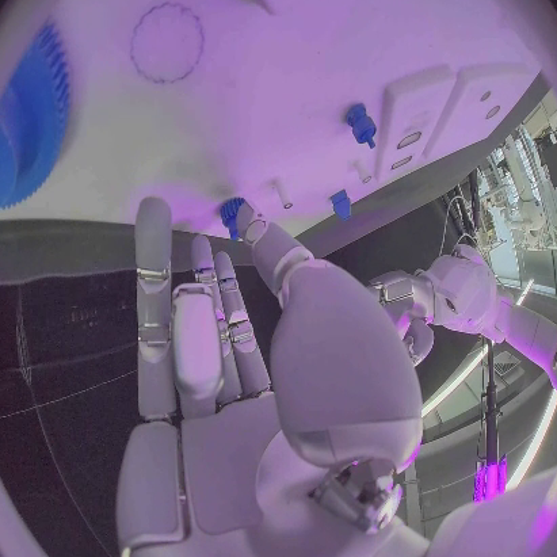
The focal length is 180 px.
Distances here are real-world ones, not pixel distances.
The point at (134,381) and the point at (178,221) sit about 0.513m from each other.
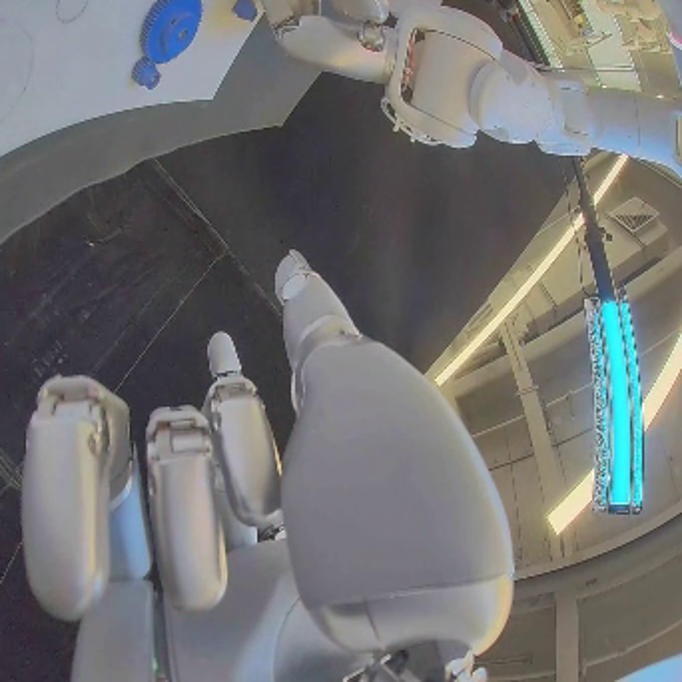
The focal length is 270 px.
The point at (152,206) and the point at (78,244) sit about 0.250m from each other.
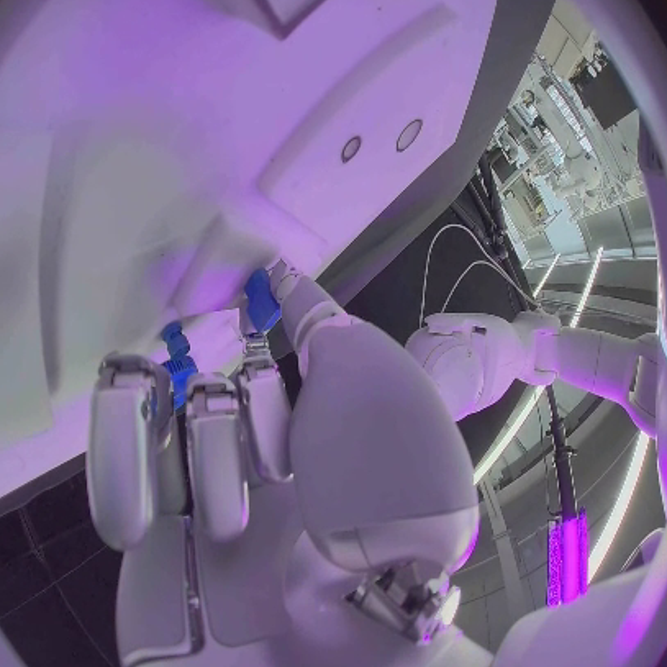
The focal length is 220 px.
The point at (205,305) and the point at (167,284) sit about 0.032m from each other.
